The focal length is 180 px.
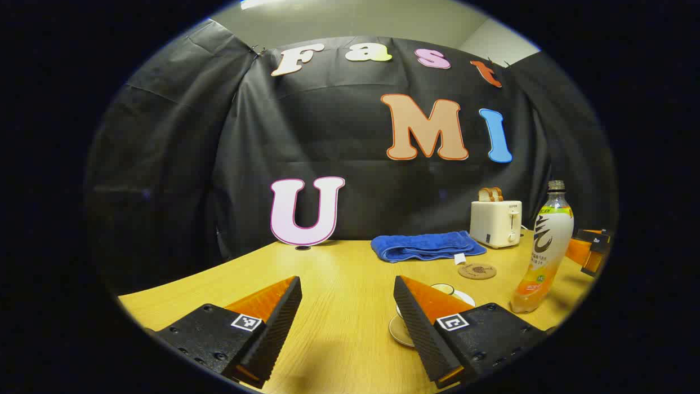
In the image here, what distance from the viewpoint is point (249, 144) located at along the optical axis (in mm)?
602

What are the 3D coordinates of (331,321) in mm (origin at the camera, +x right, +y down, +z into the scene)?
(-22, 167, 166)

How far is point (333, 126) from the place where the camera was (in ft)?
2.04

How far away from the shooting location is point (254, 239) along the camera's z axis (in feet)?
1.93

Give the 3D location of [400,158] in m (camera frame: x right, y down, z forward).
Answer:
(0.173, -0.150, 0.592)

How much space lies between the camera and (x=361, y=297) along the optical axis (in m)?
0.23

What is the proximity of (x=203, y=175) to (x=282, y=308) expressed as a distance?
0.65 meters

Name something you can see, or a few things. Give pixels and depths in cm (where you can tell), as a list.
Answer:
- teacup (447, 290)
- coaster (477, 270): 25.9 cm
- bottle (542, 249)

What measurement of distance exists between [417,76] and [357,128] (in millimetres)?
405

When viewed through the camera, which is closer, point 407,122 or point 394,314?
point 394,314

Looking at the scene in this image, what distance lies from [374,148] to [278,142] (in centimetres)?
36.3

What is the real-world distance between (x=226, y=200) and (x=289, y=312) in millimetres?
618

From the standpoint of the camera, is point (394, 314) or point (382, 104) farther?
point (382, 104)

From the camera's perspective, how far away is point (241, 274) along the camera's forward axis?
0.909ft

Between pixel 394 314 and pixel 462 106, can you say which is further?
pixel 462 106

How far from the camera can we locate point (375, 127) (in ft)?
1.99

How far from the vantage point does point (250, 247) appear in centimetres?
58.0

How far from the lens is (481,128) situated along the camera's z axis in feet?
1.74
